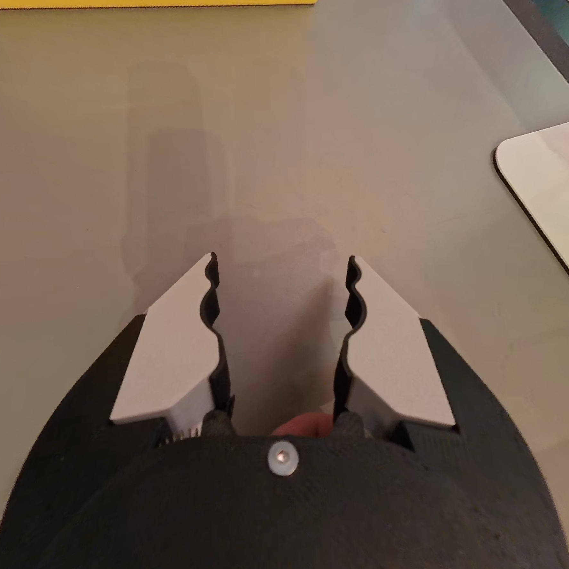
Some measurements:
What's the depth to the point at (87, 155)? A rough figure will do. The depth is 0.16 meters.
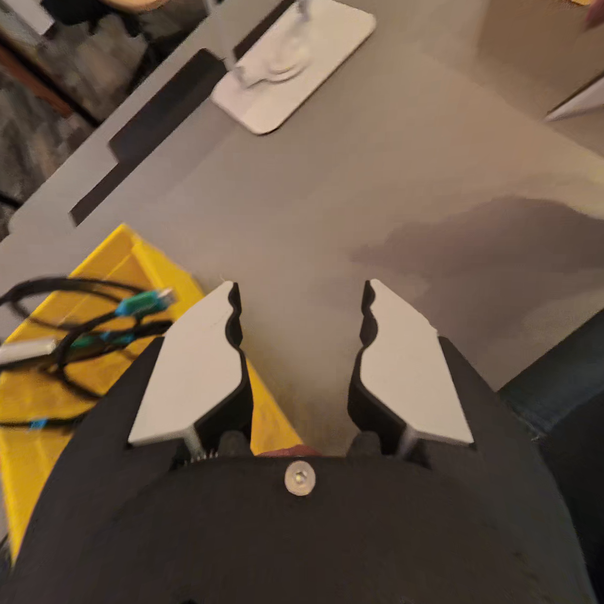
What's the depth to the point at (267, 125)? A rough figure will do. The depth is 0.37 meters.
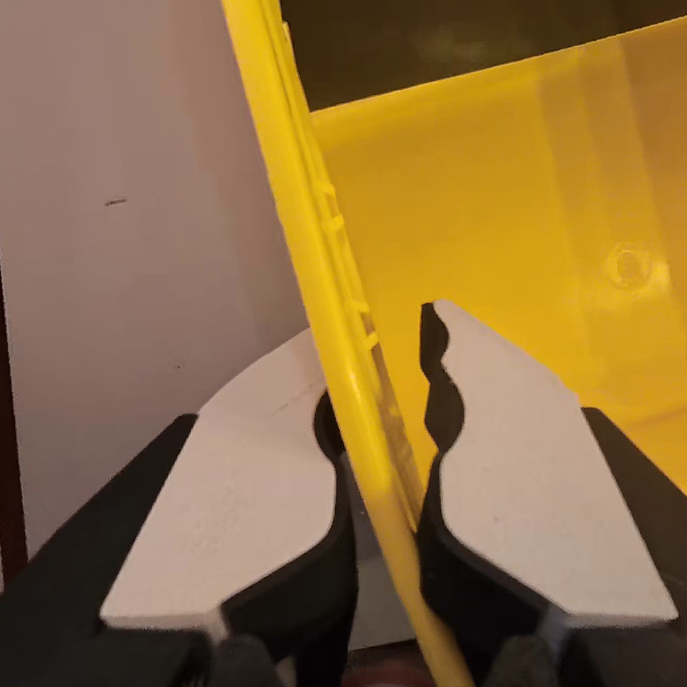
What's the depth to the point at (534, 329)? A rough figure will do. The depth is 0.18 meters.
